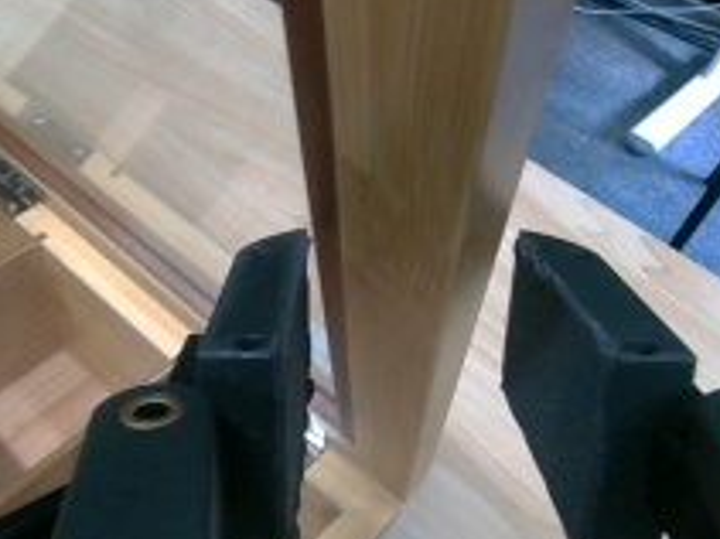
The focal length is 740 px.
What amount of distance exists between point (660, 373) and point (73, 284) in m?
0.22

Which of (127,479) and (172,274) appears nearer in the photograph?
(127,479)

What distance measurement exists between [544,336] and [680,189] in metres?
1.50

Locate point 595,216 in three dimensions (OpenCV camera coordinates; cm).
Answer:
(13.2, -3.0, 42.1)

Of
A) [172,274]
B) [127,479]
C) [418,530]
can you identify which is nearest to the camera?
[127,479]

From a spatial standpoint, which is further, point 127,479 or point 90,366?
point 90,366

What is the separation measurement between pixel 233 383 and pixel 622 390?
3.9cm

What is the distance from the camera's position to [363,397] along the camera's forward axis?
0.17 m

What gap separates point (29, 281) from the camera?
0.837 feet

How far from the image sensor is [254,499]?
77 millimetres

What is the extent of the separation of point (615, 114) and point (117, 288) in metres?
1.53

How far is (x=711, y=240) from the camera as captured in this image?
1.37m

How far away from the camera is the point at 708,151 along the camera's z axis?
5.105 ft

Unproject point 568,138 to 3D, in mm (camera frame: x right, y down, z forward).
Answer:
(420, -267, 1512)

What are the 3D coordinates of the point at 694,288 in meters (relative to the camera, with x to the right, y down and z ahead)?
(0.176, 0.010, 0.397)

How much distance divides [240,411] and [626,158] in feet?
5.05

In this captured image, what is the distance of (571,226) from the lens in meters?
0.41

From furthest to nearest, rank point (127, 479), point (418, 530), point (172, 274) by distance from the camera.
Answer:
point (418, 530), point (172, 274), point (127, 479)

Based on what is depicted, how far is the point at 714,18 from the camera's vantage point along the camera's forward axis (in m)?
1.91

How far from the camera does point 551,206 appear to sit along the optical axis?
421 mm

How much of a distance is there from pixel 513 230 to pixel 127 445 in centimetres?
35.6

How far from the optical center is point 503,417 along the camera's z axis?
32.3cm
